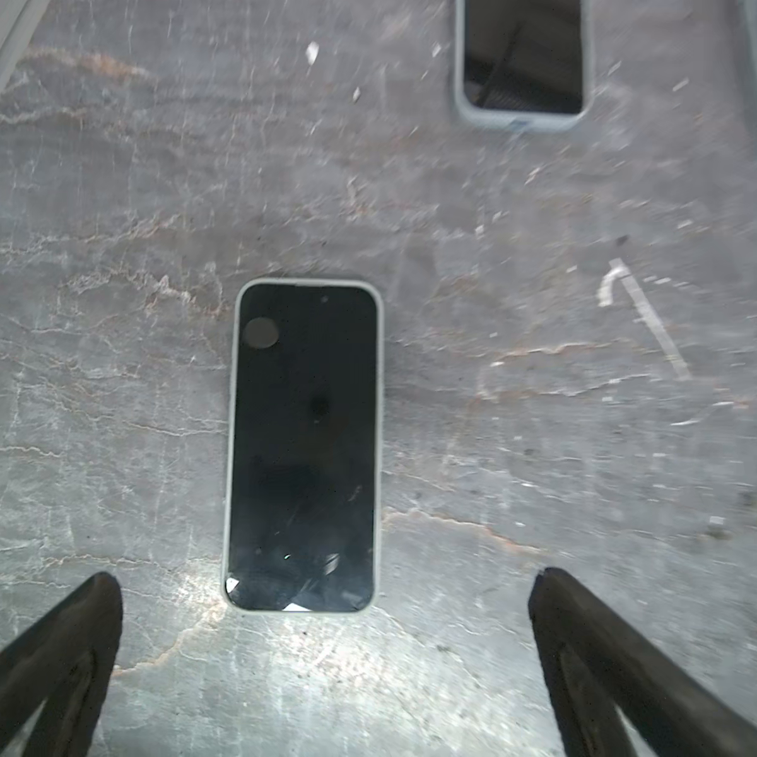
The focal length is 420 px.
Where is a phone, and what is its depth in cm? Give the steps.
Position in the image: (301, 518)
Opposite edges: (229, 442), (379, 448)
Apparent size = √((379 − 229)² + (448 − 442)²) = 150 px
Physical size ≈ 7.4 cm
Distance from the camera = focal length × physical size ÷ apparent size = 420 × 7.4 ÷ 150 = 20.7 cm
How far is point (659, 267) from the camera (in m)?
0.232
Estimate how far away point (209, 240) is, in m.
0.226
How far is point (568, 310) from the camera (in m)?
0.228
